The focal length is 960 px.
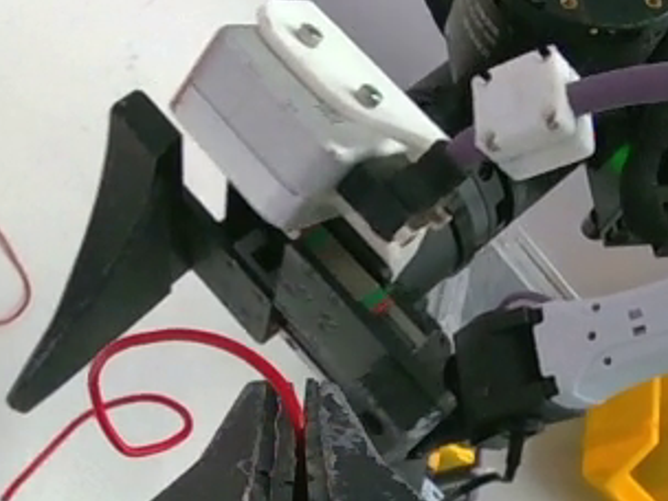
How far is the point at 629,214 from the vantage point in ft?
1.014

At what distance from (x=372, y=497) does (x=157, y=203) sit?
0.649 feet

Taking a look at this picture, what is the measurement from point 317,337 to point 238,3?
19.75 inches

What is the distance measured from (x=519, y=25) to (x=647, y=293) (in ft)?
1.178

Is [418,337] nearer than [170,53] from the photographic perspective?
Yes

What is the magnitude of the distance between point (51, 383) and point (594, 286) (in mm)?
759

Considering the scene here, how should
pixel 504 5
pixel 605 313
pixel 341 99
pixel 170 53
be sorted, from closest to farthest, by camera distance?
1. pixel 341 99
2. pixel 504 5
3. pixel 605 313
4. pixel 170 53

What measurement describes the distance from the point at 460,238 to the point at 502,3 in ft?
0.234

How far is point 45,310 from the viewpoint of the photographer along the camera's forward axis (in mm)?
503

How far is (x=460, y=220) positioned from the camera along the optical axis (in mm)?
282

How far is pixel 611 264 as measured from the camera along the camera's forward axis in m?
0.962

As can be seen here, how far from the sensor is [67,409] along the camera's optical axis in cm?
49.3

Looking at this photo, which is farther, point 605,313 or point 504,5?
point 605,313

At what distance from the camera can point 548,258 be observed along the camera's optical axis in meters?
0.972

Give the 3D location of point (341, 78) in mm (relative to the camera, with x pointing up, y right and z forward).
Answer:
(38, 2, 211)

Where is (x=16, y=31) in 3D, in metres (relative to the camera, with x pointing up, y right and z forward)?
(0.127, -0.185, 0.556)

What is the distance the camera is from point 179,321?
1.877 ft

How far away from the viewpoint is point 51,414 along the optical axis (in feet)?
1.588

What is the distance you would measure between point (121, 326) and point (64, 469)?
191 mm

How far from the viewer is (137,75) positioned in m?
0.618

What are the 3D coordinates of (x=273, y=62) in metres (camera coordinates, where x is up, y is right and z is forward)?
(0.041, -0.013, 0.209)

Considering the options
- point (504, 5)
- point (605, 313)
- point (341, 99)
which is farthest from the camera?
point (605, 313)

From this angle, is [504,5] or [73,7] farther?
[73,7]
